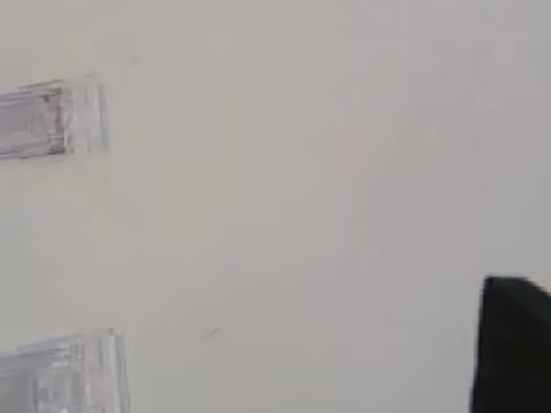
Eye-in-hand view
**Question:** If I'm looking through this camera, how far away is the spot at pixel (268, 151)? Report lengths in inches. Digits only.
**Answer:** 14.2

**Question:** Compute the depth of the spot at pixel (283, 134) in camera coordinates. Report lengths in inches. Digits only.
**Answer:** 14.4

**Question:** What's the depth of the spot at pixel (180, 366) in this frame? Report lengths in inches. Digits only.
**Answer:** 12.2

**Question:** Work out how far the spot at pixel (50, 161) is from the camera's viewpoint. Report lengths in inches. Digits only.
**Answer:** 13.9

